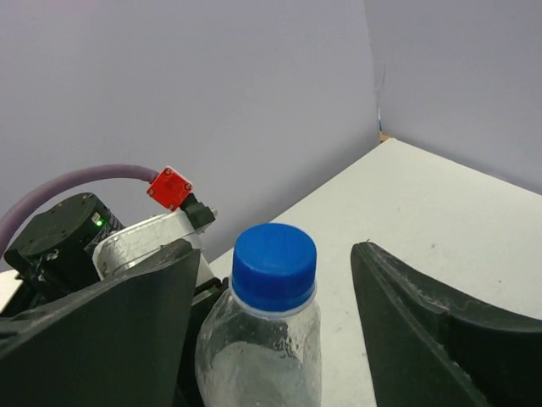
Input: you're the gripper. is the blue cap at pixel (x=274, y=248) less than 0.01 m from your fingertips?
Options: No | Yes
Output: No
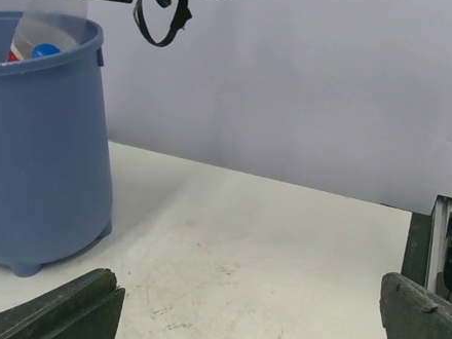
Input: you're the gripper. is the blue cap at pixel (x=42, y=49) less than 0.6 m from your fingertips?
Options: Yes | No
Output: Yes
